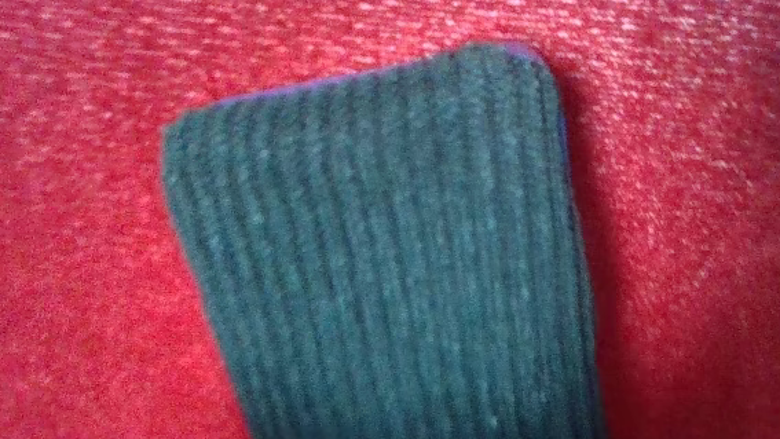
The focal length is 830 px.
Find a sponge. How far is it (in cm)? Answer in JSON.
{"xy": [377, 223], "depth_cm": 10.9}
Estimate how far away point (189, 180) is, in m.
0.113
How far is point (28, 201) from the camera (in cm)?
14.0
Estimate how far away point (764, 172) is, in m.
0.133
